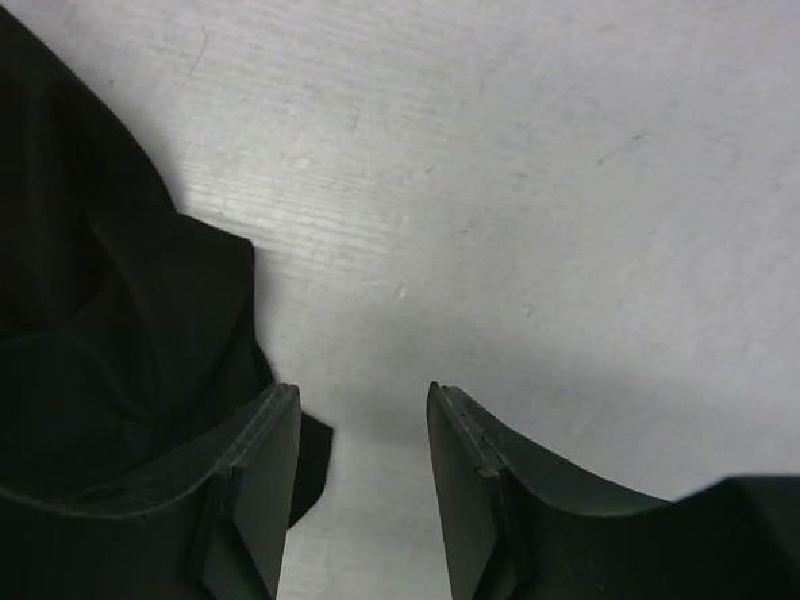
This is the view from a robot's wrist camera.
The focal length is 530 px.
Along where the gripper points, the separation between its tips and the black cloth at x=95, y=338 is 40 mm.
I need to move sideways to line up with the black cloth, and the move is 97 mm left.
